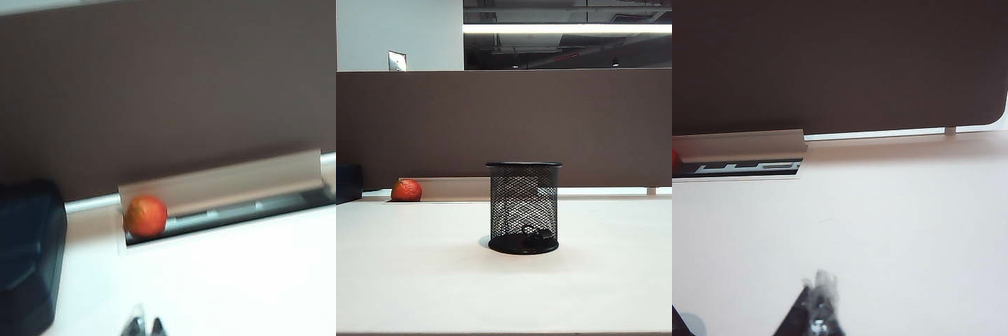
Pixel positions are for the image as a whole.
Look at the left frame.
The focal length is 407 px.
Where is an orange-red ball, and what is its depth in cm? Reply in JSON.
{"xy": [145, 215], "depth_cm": 64.4}
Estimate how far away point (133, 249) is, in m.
0.64
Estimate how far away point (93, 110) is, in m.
0.65
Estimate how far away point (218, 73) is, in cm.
66.2
